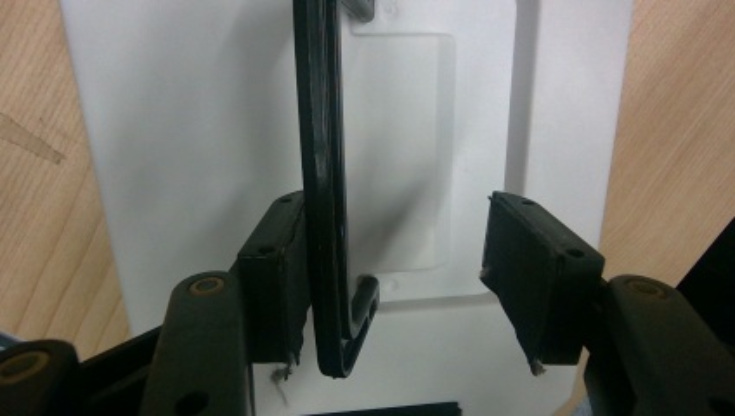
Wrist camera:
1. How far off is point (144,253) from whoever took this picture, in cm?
13.0 cm
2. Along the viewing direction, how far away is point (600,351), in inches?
2.7 in
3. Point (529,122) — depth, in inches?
5.0 in
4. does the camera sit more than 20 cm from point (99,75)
nope
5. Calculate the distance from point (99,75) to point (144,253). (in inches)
2.3 in
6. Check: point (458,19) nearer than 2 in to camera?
nope
